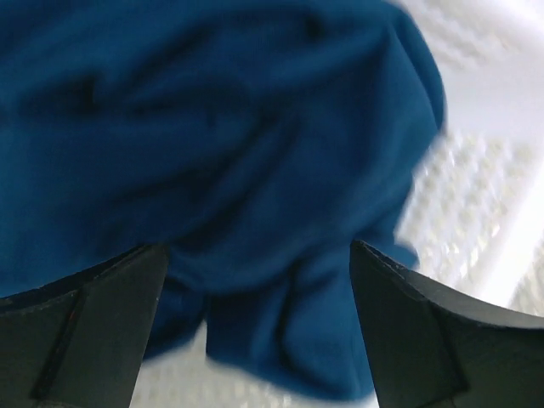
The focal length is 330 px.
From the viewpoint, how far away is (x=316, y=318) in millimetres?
205

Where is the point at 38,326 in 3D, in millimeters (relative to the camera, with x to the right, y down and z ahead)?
(-48, 25, 67)

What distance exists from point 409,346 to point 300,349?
128 millimetres

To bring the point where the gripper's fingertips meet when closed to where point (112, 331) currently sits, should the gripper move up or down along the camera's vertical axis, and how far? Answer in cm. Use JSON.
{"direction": "down", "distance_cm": 2.0}

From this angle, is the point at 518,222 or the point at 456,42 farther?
the point at 518,222

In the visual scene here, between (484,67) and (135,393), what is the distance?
371 mm

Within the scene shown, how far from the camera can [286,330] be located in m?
0.20

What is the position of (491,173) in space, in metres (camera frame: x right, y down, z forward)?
(0.206, -0.030, 0.307)

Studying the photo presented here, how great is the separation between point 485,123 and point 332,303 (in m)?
0.21

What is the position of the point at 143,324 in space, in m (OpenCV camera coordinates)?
(-0.047, 0.043, 0.121)

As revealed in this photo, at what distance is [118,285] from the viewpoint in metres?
0.10

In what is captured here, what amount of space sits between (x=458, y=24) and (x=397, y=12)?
134 millimetres

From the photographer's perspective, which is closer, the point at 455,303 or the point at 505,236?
the point at 455,303

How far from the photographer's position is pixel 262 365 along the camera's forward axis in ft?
0.65

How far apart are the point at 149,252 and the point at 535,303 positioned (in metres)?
0.49

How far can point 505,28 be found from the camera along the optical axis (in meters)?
0.26

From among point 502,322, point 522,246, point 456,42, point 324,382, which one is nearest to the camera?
point 502,322

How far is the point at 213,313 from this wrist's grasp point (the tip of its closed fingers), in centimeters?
7.4

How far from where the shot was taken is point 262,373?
19.7 centimetres

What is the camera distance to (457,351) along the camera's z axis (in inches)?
2.45

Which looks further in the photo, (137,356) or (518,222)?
(518,222)

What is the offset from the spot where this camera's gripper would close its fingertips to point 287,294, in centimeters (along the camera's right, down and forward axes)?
(1.6, 3.6, 5.2)

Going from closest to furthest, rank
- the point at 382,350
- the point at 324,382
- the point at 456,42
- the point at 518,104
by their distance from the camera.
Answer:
the point at 382,350
the point at 324,382
the point at 456,42
the point at 518,104

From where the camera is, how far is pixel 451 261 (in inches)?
12.92

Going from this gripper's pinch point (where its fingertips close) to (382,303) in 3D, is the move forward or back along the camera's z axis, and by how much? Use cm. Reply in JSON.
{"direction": "back", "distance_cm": 4.4}

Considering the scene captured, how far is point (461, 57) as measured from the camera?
9.94 inches
